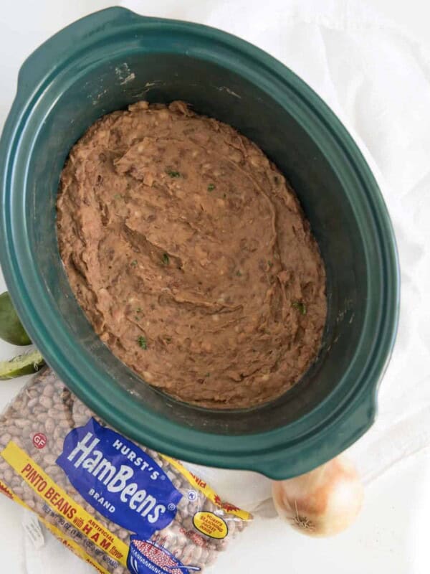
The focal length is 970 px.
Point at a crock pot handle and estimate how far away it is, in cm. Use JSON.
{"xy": [64, 45], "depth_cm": 71.1}
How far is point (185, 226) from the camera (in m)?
0.794
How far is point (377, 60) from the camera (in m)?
0.881
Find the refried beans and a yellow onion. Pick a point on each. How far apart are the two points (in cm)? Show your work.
Refried beans: pixel (190, 256), depth ≈ 79.3 cm
Yellow onion: pixel (320, 498), depth ≈ 82.7 cm
Offset in the image plane ≈ 23.3 cm
Depth offset = 82.7 - 79.3 = 3.4 cm
Total distance = √(offset in the image plane² + depth offset²) = √(23.3² + 3.4²) = 23.5 cm
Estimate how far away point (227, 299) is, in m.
0.790
